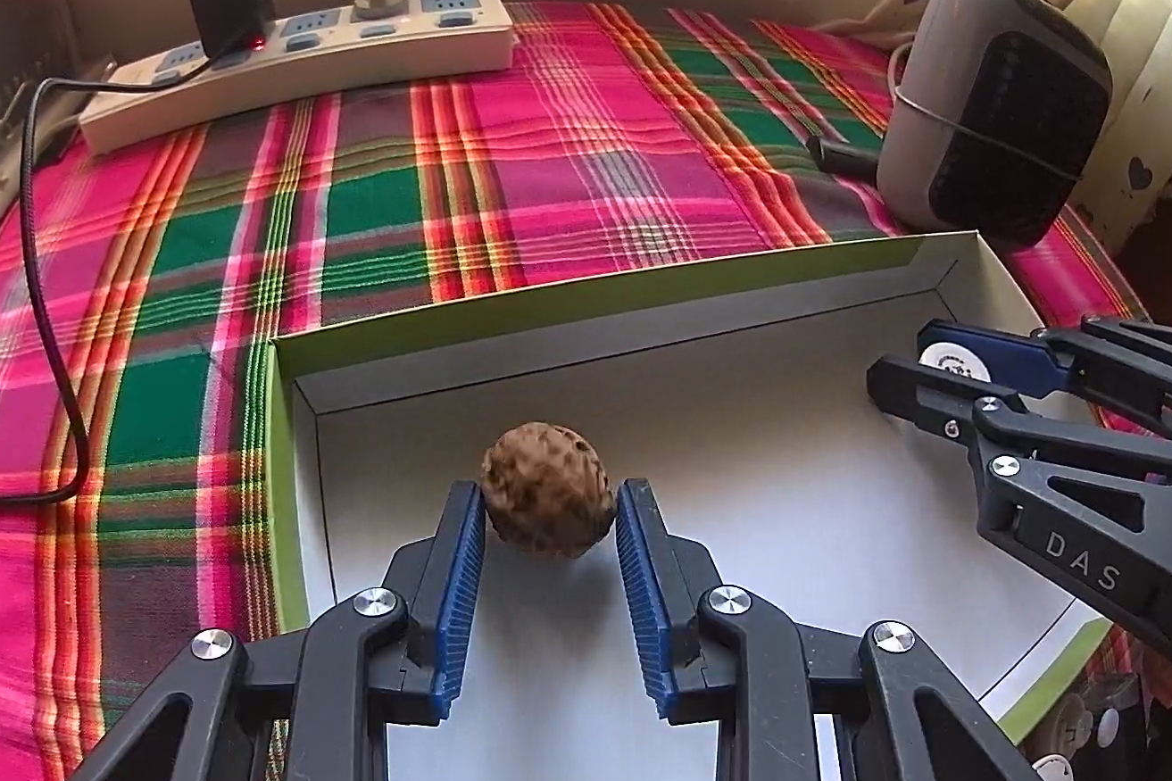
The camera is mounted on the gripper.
Input: Which of the two, the power strip near (456, 33) or the brown wrinkled walnut near (545, 484), is further from the camera?
A) the brown wrinkled walnut
B) the power strip
Output: B
